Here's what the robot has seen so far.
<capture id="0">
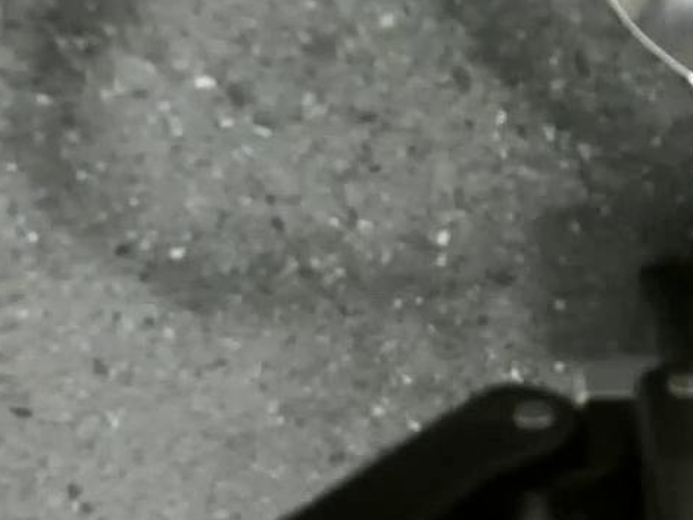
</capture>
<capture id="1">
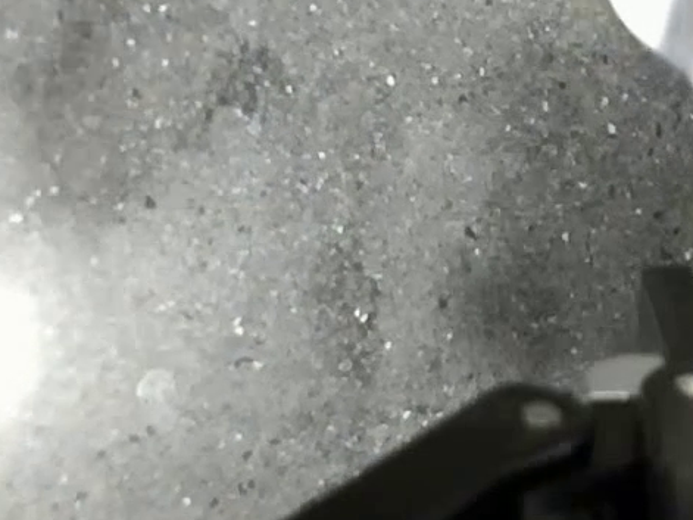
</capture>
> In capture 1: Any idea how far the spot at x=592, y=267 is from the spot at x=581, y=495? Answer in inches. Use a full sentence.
distance from the spot at x=592, y=267 to the spot at x=581, y=495 is roughly 9.3 inches
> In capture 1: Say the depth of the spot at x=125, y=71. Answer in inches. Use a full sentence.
The range from the camera to the spot at x=125, y=71 is 12.9 inches.
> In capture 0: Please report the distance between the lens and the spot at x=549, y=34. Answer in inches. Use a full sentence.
The distance between the lens and the spot at x=549, y=34 is 5.8 inches.
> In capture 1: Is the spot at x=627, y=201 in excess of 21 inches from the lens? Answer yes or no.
no
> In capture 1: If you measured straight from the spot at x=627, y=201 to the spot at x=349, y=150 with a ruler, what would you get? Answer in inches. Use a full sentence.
Measured in 3D, the distance from the spot at x=627, y=201 to the spot at x=349, y=150 is 3.7 inches.
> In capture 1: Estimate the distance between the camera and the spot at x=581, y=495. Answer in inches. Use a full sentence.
The spot at x=581, y=495 lies at roughly 4.7 inches from the camera.
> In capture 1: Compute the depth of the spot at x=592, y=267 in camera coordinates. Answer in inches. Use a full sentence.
Along the camera's viewing axis, the spot at x=592, y=267 is 13.7 inches out.
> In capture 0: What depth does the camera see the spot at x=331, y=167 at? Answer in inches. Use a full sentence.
Measured from the camera, the spot at x=331, y=167 is 6.5 inches away.
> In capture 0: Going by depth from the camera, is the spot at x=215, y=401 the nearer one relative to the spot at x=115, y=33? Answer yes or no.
no
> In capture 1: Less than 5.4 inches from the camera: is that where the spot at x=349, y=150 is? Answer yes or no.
no
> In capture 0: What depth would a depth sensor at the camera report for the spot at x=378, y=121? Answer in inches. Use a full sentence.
The distance from the camera to the spot at x=378, y=121 is 6.3 inches.
